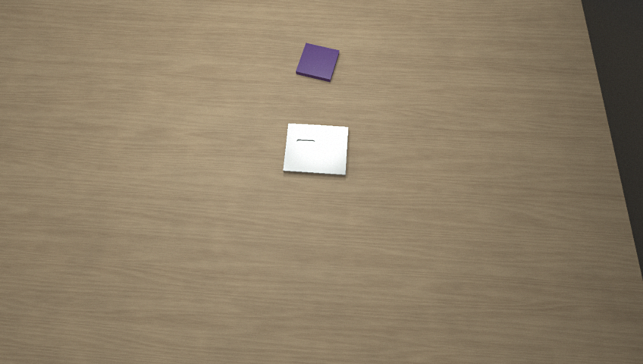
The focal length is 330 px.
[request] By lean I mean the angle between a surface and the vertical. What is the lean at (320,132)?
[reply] Approx. 90°
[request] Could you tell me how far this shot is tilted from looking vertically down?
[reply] Approx. 18°
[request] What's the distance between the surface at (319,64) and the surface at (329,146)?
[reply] Approx. 7 inches
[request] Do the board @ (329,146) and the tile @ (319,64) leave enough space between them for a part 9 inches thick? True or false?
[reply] False
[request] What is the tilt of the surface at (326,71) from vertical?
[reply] Approx. 90°
